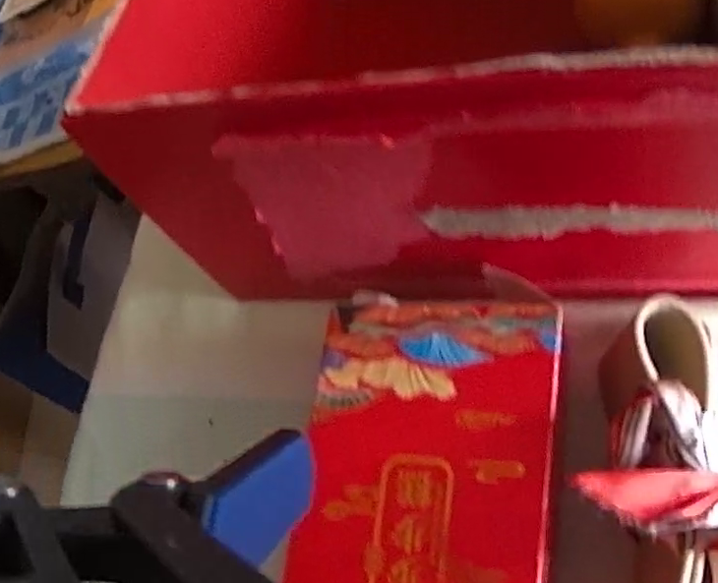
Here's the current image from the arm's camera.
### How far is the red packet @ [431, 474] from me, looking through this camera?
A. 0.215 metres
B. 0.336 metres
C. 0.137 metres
A. 0.215 metres

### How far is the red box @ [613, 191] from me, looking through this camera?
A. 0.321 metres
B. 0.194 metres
B. 0.194 metres

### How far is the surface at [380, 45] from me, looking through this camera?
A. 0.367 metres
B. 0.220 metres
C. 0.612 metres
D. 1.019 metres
A. 0.367 metres

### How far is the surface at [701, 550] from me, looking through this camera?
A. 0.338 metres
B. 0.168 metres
B. 0.168 metres

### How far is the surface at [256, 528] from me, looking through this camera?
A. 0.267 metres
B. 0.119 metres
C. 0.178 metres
B. 0.119 metres

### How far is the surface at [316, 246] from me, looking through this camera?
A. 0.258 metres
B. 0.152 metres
A. 0.258 metres

